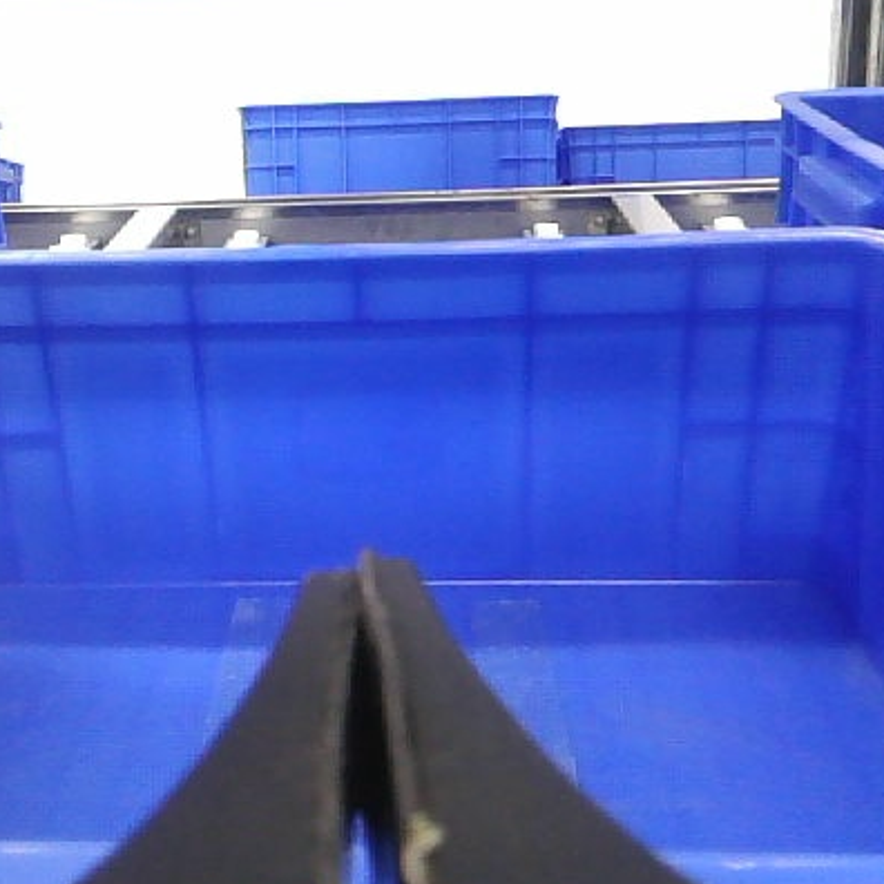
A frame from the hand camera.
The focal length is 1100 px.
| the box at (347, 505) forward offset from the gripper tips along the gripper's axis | 332 millimetres |
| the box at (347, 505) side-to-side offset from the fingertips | 2 millimetres left |
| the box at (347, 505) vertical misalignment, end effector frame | 165 millimetres down |
